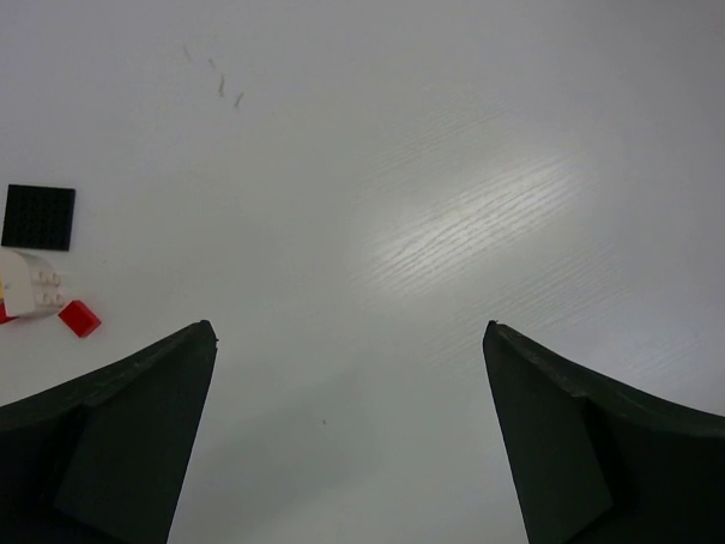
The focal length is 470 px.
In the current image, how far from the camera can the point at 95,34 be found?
37.2 cm

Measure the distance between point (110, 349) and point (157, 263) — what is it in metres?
0.073

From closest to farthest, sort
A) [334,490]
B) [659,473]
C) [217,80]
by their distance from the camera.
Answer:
[659,473] → [334,490] → [217,80]

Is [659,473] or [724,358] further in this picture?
[724,358]

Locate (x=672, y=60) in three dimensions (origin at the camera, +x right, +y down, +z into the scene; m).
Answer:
(0.267, -0.182, 0.397)

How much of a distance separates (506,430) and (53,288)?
0.350 meters

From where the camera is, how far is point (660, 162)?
0.388 meters

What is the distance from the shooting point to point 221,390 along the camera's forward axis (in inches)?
13.91

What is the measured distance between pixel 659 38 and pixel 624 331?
0.254m

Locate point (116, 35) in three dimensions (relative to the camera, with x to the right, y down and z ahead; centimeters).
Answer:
(-19.5, -18.8, 37.3)

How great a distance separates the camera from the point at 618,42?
396 millimetres

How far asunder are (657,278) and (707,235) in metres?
0.059

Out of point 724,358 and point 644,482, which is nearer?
point 644,482

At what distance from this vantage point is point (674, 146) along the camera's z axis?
1.280 feet

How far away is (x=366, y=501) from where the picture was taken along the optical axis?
1.153 feet

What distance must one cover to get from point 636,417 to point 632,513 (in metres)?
0.014

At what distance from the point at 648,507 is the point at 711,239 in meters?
0.412

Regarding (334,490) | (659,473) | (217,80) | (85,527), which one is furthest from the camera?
(217,80)

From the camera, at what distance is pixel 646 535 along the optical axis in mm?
67

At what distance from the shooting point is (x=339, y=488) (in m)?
0.351

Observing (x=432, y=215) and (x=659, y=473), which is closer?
(x=659, y=473)

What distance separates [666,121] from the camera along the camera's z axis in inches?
15.42

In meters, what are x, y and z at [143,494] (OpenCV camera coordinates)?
(-0.048, 0.049, 0.103)
